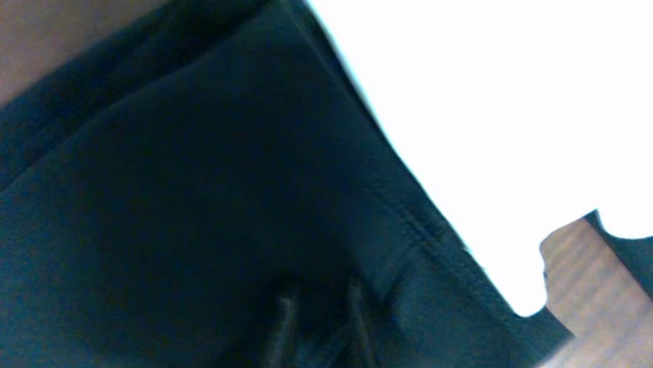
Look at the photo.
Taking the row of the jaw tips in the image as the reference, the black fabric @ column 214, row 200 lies above it.
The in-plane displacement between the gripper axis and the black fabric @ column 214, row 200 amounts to 3.1 cm left and 2.7 cm up.
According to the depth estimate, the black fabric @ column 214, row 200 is 9.5 cm from the camera.
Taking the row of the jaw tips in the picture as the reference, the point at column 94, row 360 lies below it.
